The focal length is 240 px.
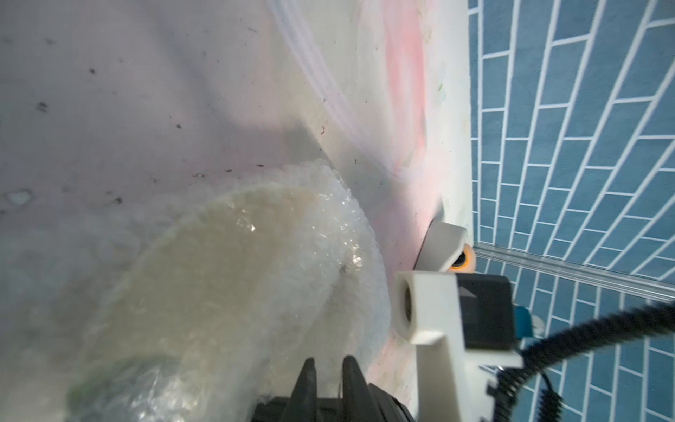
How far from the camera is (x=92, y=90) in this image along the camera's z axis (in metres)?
0.073

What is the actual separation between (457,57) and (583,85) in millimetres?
195

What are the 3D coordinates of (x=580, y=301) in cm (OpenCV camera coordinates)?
(66.8, 20.6, 63.4)

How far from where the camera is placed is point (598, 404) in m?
0.597

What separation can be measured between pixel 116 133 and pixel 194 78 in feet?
0.109

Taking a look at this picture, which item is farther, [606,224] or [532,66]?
[606,224]

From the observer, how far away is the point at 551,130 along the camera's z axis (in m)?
0.407

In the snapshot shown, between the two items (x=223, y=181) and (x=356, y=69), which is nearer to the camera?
(x=223, y=181)

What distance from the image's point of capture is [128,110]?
0.080 meters

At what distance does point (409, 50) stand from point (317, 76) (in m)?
0.125

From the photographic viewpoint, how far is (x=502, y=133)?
44.8cm

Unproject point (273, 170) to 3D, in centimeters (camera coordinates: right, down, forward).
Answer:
(-3.1, -2.4, 12.5)

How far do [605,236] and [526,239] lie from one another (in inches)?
5.86

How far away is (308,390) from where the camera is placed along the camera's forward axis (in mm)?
74

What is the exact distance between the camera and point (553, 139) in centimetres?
41.6

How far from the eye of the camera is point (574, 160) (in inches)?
16.95

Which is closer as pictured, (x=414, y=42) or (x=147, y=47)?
(x=147, y=47)
